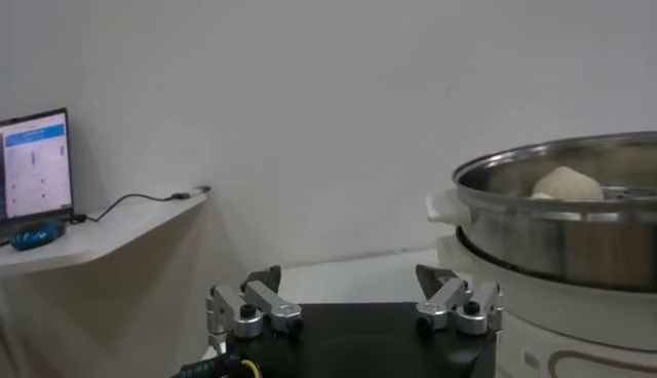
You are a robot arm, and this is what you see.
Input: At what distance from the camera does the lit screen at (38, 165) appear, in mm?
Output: 723 mm
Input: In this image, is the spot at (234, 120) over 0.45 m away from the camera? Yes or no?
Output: Yes
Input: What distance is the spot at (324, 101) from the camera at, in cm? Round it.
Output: 68 cm
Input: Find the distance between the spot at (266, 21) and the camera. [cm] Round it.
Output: 66 cm
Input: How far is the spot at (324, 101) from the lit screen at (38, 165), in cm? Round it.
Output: 64 cm
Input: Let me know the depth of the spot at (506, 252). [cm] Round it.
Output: 31 cm
